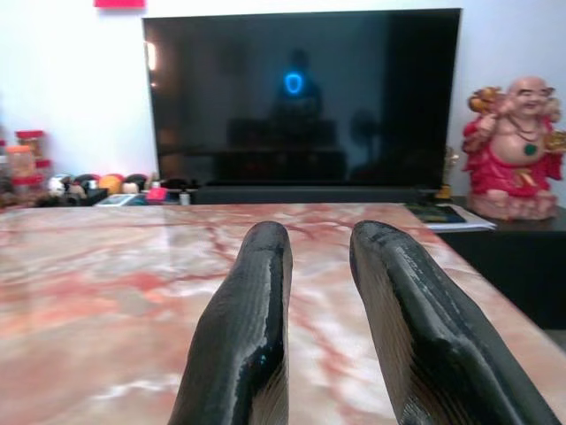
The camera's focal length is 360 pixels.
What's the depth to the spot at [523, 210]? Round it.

44 inches.

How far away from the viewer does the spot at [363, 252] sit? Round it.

4 inches.

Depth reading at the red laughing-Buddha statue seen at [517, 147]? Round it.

44 inches.

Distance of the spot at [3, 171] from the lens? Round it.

54 inches.

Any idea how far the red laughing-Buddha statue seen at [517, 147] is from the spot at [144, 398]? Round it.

49 inches.

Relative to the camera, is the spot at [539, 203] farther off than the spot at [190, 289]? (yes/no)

Yes.

